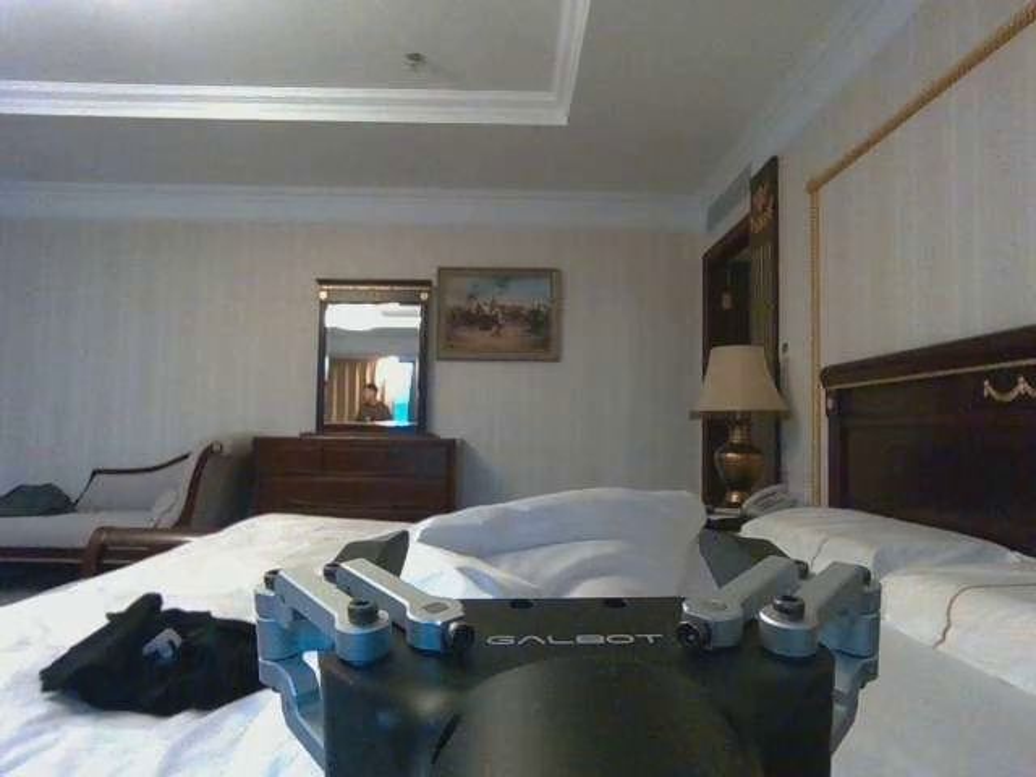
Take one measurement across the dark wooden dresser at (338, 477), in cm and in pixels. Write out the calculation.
Physical span ≈ 110.3 cm
Edges: (256, 477), (455, 477)
Apparent span = 455 − 256 = 199 px
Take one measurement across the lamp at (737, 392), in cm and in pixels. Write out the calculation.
Physical span ≈ 57.2 cm
Edges: (726, 347), (759, 476)
Apparent span = √((759 − 726)² + (476 − 347)²) = 133 px
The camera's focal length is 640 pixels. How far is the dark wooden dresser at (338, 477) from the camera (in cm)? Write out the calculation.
Depth = focal length × physical span / apparent span = 640 × 110.3 / 199 = 354.7 cm
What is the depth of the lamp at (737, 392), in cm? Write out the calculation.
Depth = focal length × physical span / apparent span = 640 × 57.2 / 133 = 275.2 cm
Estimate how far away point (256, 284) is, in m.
4.051
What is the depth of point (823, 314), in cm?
250.4
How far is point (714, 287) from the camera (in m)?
3.977
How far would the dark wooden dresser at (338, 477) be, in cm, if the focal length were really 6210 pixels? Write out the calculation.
Depth = focal length × physical span / apparent span = 6210 × 110.3 / 199 = 3442.0 cm
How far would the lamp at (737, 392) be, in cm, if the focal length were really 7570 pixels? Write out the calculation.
Depth = focal length × physical span / apparent span = 7570 × 57.2 / 133 = 3255.7 cm
